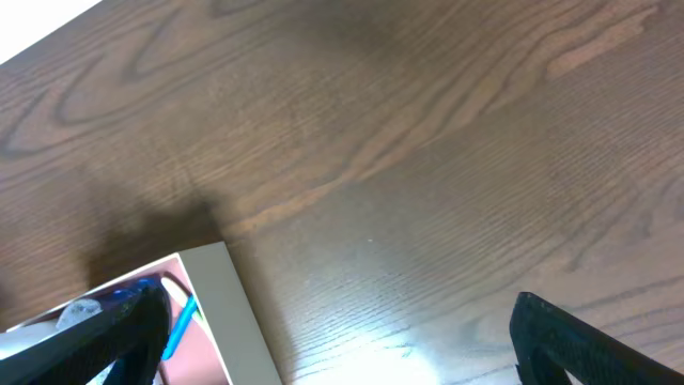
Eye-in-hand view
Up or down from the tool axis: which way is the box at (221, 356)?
down
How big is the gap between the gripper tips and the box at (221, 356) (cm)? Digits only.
25.8
